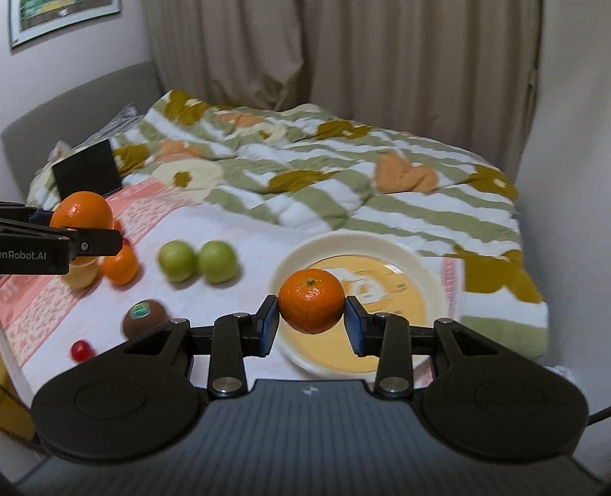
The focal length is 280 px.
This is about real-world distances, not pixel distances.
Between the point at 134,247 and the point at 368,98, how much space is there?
128.9cm

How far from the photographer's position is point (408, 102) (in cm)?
122.2

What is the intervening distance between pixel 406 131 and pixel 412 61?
37.0 cm

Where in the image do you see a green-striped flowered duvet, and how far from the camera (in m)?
[344, 183], 0.792 m

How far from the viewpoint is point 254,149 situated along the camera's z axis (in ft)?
3.302

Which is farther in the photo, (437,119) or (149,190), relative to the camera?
(437,119)

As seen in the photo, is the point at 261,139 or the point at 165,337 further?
the point at 261,139

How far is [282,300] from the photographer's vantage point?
137 millimetres

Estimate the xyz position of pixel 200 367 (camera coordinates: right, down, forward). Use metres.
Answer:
(-0.115, 0.140, 0.261)

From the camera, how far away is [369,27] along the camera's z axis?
3.446 ft

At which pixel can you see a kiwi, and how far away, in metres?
[144,317], 0.261 metres

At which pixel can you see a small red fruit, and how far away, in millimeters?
[81, 350], 237 millimeters

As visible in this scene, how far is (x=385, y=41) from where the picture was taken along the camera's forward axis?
1.067 meters

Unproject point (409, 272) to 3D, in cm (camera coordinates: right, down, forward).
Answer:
(12.6, 4.8, 34.3)

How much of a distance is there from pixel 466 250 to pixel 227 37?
1.463 meters

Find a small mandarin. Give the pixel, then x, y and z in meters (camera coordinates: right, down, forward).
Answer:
[311, 300], at (0.001, 0.030, 0.130)

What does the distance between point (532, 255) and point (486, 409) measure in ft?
3.549

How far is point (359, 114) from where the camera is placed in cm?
139.1

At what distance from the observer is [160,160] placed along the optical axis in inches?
38.34

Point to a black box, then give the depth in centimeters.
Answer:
[87,174], 84.1 centimeters

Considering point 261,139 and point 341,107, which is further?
point 341,107

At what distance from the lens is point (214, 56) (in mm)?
1289
